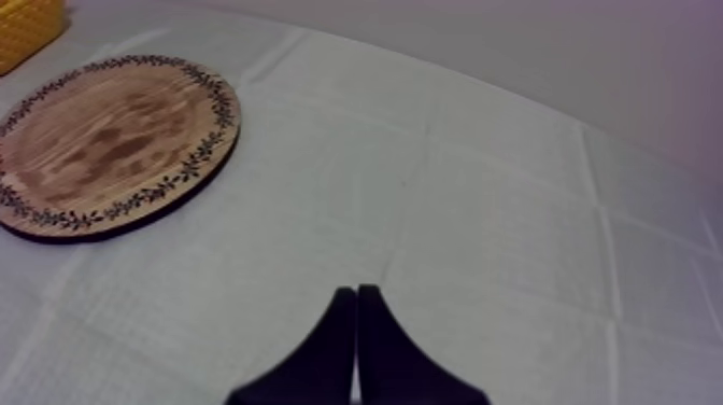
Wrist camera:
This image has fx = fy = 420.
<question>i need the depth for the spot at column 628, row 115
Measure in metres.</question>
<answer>Roughly 0.575 metres</answer>
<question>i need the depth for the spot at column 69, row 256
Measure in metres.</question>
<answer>Roughly 0.260 metres</answer>
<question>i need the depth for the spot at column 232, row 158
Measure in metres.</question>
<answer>Roughly 0.375 metres</answer>
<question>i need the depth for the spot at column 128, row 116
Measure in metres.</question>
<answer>Roughly 0.375 metres</answer>
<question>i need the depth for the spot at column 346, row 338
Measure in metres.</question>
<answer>Roughly 0.086 metres</answer>
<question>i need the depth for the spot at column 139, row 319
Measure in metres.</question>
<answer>Roughly 0.245 metres</answer>
